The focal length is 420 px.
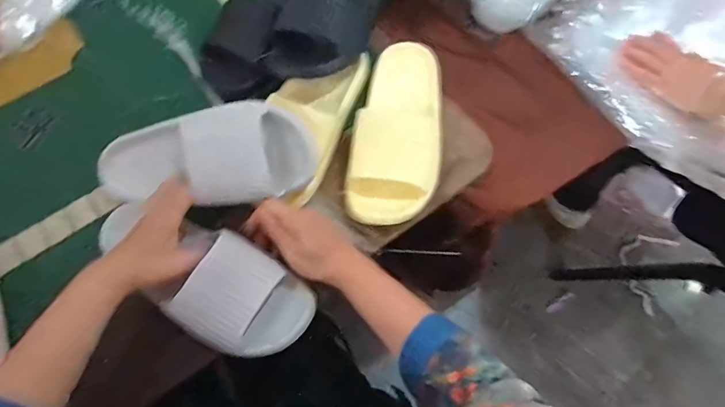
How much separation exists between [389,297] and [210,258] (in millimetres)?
188

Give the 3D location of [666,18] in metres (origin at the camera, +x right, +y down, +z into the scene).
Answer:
(0.457, -0.278, 0.625)

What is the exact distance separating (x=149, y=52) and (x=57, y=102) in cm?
14.8

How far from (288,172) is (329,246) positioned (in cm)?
9.2

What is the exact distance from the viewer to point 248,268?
42.0cm

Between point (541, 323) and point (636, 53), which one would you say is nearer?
point (636, 53)

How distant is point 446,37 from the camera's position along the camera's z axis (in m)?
0.652

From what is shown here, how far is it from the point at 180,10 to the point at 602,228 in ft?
3.390

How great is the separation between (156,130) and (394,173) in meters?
0.276

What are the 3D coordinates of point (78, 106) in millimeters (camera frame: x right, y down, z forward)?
(-415, -142, 606)

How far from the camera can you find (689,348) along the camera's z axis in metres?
0.907

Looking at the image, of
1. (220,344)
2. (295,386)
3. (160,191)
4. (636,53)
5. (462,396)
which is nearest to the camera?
(462,396)

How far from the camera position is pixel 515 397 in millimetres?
323

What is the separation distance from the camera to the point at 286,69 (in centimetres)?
54.4

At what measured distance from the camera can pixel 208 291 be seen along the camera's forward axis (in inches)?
16.14

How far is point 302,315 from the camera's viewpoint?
43.2cm

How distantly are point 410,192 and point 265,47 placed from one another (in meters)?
0.265

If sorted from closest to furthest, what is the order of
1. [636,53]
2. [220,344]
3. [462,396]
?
[462,396] → [220,344] → [636,53]

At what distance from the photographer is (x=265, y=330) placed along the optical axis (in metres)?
0.424

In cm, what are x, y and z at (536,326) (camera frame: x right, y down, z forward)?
(39.2, 27.8, 93.5)

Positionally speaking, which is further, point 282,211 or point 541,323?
point 541,323

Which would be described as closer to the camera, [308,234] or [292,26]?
[308,234]

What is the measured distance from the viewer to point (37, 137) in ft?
1.989
